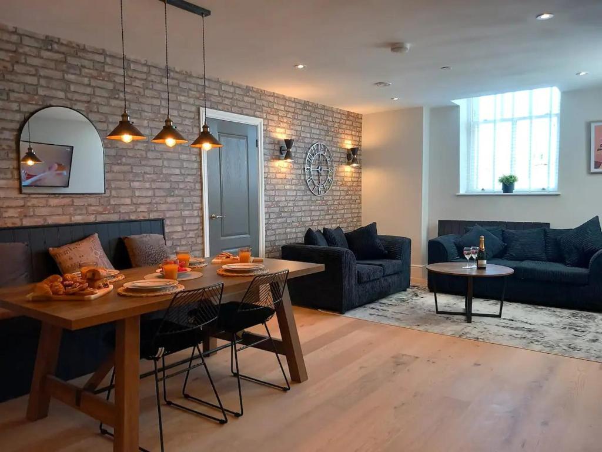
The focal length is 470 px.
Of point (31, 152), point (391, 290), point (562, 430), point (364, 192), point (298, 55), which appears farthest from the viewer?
point (364, 192)

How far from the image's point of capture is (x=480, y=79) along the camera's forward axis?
5.13 m

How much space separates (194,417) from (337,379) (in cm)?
101

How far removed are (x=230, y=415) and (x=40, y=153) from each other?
240cm

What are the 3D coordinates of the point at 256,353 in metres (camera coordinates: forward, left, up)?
(3.75, 0.35, -1.02)

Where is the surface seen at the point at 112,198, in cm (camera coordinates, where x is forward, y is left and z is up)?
(402, 161, 24)

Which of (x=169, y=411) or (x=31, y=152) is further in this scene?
(x=31, y=152)

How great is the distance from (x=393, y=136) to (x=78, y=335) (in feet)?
16.9

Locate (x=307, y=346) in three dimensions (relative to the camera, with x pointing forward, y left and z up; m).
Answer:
(3.92, -0.05, -1.00)

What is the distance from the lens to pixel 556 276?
16.4 feet

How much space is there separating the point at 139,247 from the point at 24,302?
5.78 ft

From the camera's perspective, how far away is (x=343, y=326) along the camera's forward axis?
4465 millimetres

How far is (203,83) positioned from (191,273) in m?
2.57

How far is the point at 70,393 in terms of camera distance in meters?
2.46

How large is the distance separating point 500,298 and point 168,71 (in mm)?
4237

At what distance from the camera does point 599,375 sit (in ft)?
10.5

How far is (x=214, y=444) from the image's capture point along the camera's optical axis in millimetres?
2406

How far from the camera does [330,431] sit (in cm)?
252

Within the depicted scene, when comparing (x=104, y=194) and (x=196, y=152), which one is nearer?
(x=104, y=194)

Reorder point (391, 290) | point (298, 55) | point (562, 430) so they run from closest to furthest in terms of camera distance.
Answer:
1. point (562, 430)
2. point (298, 55)
3. point (391, 290)

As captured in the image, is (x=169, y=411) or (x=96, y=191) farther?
(x=96, y=191)

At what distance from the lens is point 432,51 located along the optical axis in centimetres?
408

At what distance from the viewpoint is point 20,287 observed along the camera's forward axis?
251 centimetres
